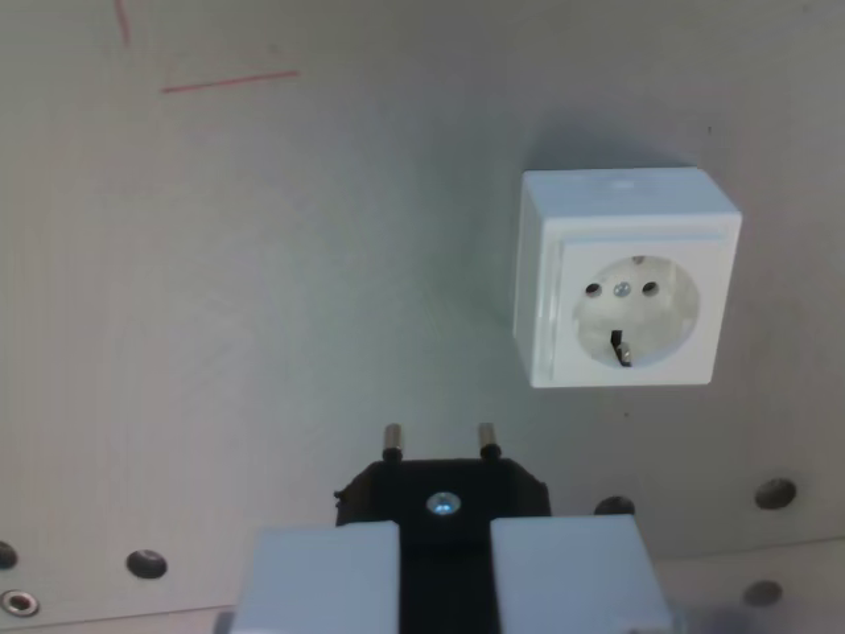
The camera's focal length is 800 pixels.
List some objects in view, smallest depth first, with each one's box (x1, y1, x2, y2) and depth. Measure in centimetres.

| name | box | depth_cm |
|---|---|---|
| white power socket | [514, 168, 741, 387] | 26.4 |
| metal screw | [0, 590, 40, 618] | 37.3 |

